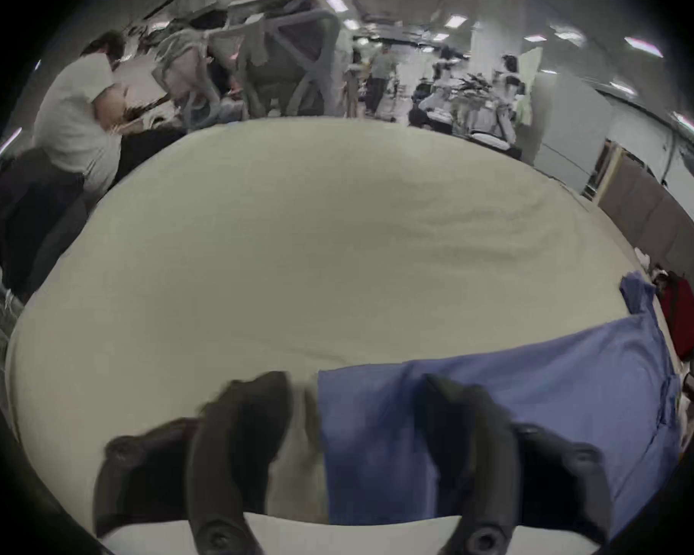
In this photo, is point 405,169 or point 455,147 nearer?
point 405,169

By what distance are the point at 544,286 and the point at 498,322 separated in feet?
0.316

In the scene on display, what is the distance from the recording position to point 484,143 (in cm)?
192.5

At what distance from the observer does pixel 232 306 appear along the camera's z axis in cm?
13.9

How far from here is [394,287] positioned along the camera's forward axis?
15.4 cm

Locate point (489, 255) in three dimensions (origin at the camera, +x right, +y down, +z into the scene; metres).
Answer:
(0.141, -0.022, 0.185)

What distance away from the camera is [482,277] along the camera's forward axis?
165 millimetres

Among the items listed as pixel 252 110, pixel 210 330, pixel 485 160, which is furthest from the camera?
pixel 252 110

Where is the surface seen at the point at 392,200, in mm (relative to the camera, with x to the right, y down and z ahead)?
(52, -89, 237)

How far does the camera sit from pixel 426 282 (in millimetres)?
158

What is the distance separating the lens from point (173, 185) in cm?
28.5

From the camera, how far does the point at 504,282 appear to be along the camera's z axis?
16.2 cm

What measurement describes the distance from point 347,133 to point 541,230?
46.4cm

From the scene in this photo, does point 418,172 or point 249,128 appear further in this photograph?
point 249,128

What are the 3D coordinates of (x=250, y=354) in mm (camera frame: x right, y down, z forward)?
(-58, 46, 118)

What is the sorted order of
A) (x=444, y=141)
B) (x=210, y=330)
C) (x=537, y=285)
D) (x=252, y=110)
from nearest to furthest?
1. (x=210, y=330)
2. (x=537, y=285)
3. (x=444, y=141)
4. (x=252, y=110)

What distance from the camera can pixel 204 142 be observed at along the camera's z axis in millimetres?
496

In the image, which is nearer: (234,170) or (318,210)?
(318,210)

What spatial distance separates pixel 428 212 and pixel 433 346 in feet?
0.520

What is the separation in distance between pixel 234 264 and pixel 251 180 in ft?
0.551

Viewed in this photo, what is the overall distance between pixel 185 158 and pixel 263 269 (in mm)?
506

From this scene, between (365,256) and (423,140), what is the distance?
0.488 m

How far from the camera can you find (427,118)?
2506 millimetres
